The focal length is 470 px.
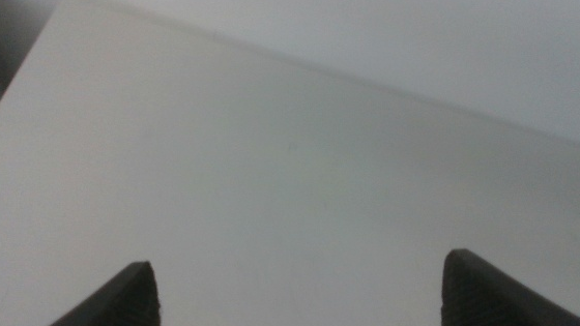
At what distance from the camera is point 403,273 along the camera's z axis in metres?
0.48

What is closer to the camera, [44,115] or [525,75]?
[44,115]

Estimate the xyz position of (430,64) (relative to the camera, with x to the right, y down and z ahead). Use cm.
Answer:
(17.1, -12.0, 57.8)

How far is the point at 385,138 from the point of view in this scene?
1.874 ft

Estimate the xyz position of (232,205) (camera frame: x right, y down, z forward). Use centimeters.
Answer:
(-5.8, 4.3, 47.2)

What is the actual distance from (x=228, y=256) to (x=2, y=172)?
0.22m

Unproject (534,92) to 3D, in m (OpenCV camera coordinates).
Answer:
(0.305, -0.088, 0.590)

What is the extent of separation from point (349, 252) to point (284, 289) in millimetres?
81

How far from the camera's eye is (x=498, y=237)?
21.09 inches

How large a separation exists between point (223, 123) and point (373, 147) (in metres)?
0.18

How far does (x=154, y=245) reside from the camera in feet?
1.42

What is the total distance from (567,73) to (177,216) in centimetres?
47.6

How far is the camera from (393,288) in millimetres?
469

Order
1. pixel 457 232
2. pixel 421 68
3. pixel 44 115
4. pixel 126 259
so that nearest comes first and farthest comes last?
pixel 126 259 < pixel 44 115 < pixel 457 232 < pixel 421 68

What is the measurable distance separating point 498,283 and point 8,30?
684 millimetres

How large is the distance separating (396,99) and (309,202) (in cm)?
20.4

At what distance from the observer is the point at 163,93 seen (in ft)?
1.70

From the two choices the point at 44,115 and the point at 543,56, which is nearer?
the point at 44,115

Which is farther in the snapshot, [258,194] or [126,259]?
[258,194]

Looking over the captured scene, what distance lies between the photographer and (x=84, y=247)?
0.42m

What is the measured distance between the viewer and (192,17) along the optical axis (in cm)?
56.9

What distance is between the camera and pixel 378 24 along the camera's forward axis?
1.766 ft

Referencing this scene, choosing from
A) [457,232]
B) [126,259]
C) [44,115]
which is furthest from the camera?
[457,232]
